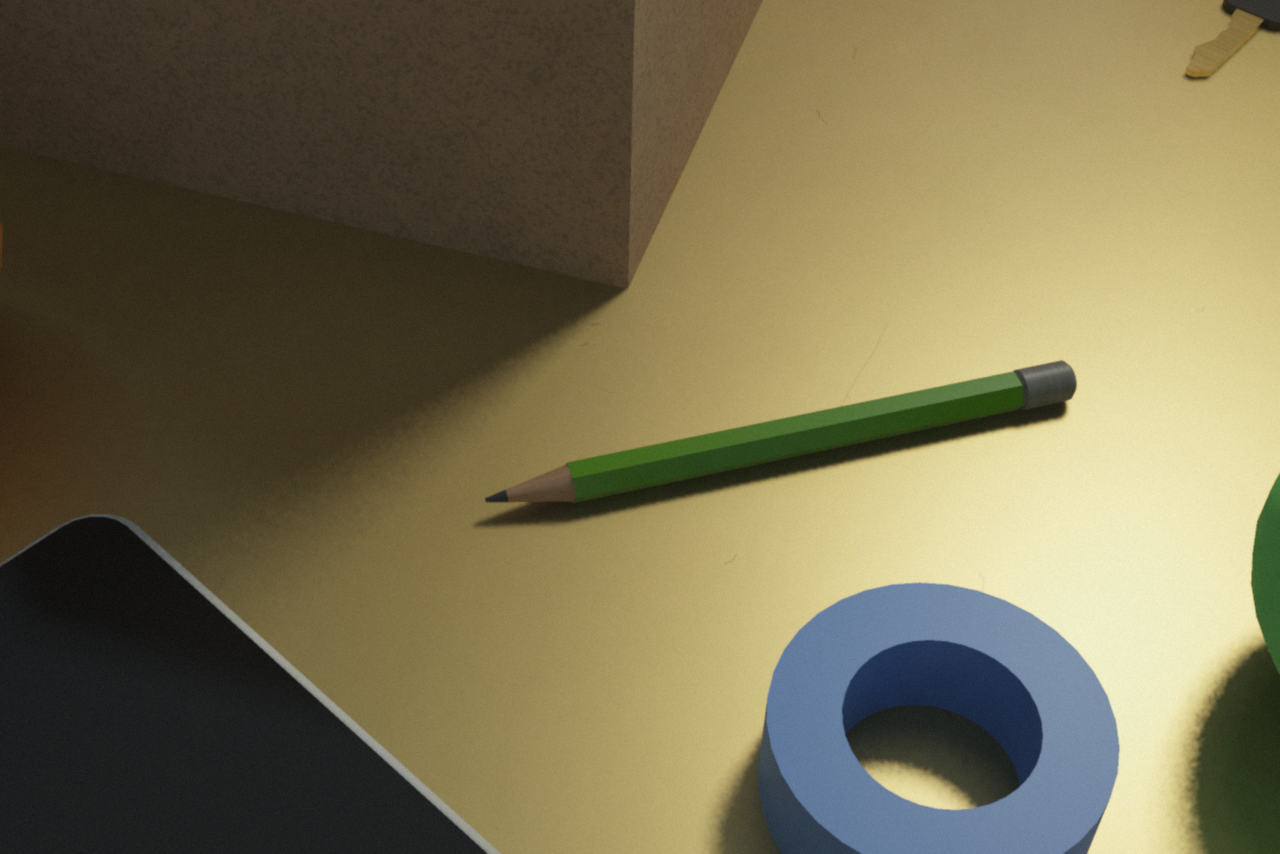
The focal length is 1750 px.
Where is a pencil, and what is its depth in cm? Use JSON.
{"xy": [797, 435], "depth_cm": 33.8}
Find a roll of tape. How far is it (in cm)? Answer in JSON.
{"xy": [957, 674], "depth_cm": 29.6}
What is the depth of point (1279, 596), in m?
0.279
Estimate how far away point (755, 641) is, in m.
0.313
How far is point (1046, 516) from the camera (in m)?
0.335
